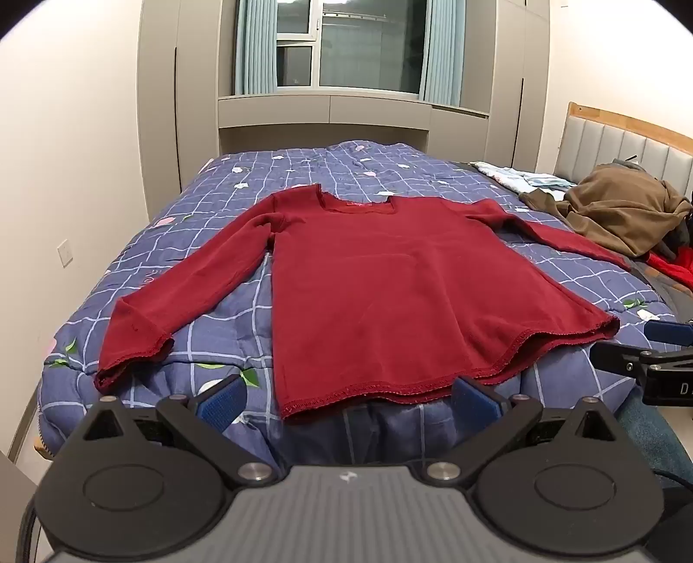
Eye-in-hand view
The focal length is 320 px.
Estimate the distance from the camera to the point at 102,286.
0.37 m.
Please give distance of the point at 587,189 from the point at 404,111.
1.39 m.
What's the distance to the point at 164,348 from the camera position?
0.25 m.
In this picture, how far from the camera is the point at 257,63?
1.81 m.
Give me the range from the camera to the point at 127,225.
1.55 m.
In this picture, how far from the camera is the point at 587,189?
0.87 m.
